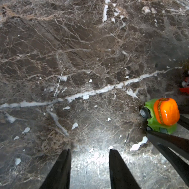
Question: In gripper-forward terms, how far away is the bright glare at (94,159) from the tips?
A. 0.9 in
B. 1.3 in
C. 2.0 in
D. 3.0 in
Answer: B.

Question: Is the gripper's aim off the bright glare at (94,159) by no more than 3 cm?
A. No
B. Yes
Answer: A.

